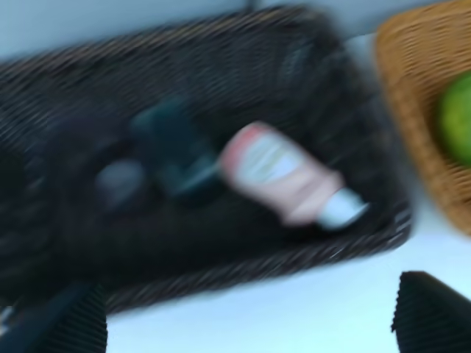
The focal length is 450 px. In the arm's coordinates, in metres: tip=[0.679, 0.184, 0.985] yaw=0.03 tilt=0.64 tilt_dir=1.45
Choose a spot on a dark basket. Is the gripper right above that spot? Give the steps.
Dark basket: pixel (243, 265)
Spot straight below the gripper: (215, 286)
Offset right in the image ≈ 0.017 m
Offset up in the image ≈ 0.012 m
Image right, in the arm's axes = (cos(yaw), sin(yaw)) = (cos(0.03), sin(0.03)) = (1.000, 0.030)
Image up, in the arm's axes = (-sin(yaw), cos(yaw)) = (-0.030, 1.000)
Move = offset right × image right + offset up × image up = 0.017 × (1.000, 0.030) + 0.012 × (-0.030, 1.000) = (0.017, 0.013) m
Goal = tip + move = (0.679, 0.184) + (0.017, 0.013) = (0.696, 0.197) m
Distance to move = √(0.017² + 0.013²) = 0.021 m
Lined up (within 0.02 m)? 0.021 ≥ 0.02, so no
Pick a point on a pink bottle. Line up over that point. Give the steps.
Pink bottle: pixel (283, 176)
Spot straight below the gripper: (215, 286)
Offset right in the image ≈ 0.052 m
Offset up in the image ≈ 0.079 m
Image right, in the arm's axes = (cos(yaw), sin(yaw)) = (cos(0.03), sin(0.03)) = (1.000, 0.030)
Image up, in the arm's axes = (-sin(yaw), cos(yaw)) = (-0.030, 1.000)
Move = offset right × image right + offset up × image up = 0.052 × (1.000, 0.030) + 0.079 × (-0.030, 1.000) = (0.050, 0.081) m
Goal = tip + move = (0.679, 0.184) + (0.050, 0.081) = (0.729, 0.265) m
Distance to move = √(0.050² + 0.081²) = 0.095 m
Lined up before moving (within 0.02 m)? 0.095 ≥ 0.02, so no
